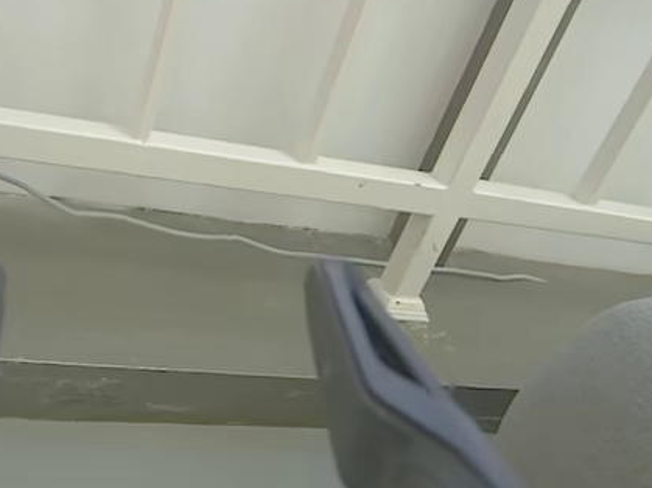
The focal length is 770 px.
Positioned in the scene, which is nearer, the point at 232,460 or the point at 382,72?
the point at 232,460

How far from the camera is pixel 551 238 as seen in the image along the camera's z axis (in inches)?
50.56

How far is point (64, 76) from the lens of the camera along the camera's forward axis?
2.953ft

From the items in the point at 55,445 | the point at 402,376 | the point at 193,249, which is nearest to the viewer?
the point at 402,376

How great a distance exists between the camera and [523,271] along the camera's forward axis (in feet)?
4.073

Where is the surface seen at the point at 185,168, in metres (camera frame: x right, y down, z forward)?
(-0.138, -0.076, 0.751)

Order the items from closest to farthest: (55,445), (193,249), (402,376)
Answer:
(402,376) → (55,445) → (193,249)

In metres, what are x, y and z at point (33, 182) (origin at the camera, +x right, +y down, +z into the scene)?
(-0.362, -0.078, 0.902)

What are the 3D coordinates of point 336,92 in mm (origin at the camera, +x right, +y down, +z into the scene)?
(9, -154, 794)

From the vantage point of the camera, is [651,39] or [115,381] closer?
[115,381]

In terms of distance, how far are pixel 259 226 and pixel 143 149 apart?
35.3 cm

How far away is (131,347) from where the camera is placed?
0.731 m

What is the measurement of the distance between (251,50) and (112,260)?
33.7 centimetres

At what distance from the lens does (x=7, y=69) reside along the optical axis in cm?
86.3

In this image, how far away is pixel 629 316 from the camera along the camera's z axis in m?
0.668

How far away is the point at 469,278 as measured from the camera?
1.150 meters

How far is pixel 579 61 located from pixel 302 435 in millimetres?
651

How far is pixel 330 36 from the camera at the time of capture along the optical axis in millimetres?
1024

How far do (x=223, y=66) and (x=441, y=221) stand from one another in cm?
33.3

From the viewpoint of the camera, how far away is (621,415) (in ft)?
2.049

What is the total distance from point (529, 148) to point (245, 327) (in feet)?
1.806

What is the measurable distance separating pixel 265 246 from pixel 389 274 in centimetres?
15.5

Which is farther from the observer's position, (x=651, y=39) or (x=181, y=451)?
(x=651, y=39)
